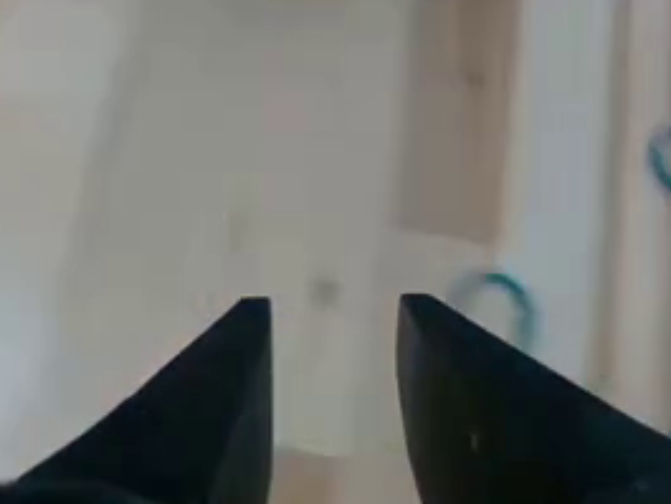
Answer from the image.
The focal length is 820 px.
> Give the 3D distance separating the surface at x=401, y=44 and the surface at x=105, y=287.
About 13.1 centimeters
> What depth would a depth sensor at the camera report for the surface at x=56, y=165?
About 24.6 centimeters
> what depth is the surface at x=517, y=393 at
About 7.9 centimeters
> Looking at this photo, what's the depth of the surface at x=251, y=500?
About 8.2 centimeters
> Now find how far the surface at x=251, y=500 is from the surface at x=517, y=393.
About 2.8 centimeters
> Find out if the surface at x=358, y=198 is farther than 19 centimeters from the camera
Yes
